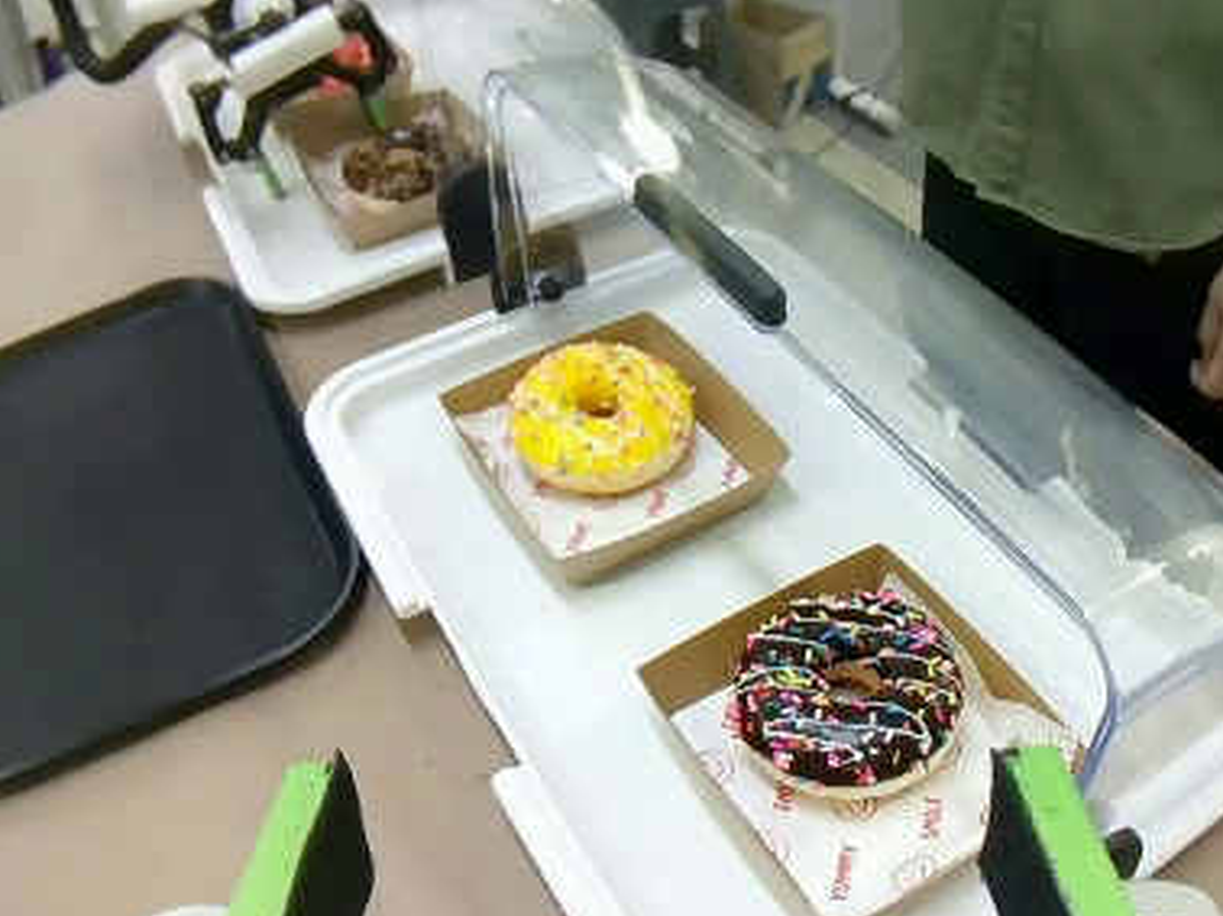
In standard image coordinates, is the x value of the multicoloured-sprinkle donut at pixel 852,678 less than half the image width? No.
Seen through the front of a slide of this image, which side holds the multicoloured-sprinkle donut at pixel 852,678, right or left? Right.
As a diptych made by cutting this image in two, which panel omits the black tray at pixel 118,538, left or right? Right.
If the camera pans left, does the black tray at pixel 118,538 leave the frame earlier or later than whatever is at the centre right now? Later.
